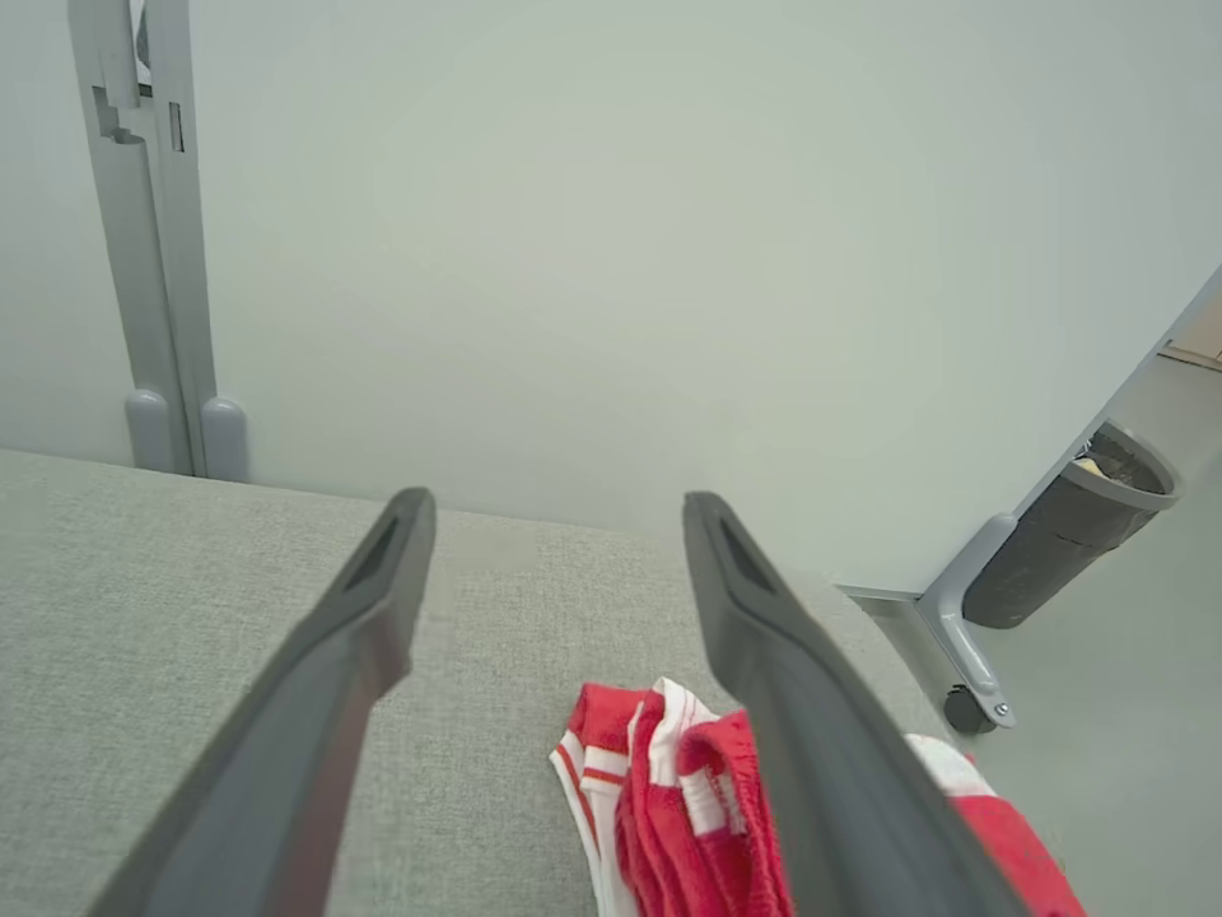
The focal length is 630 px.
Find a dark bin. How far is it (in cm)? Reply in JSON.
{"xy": [1092, 511], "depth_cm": 82.7}
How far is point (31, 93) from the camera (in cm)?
45.3
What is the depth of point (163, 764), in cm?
22.6
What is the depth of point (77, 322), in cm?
56.1
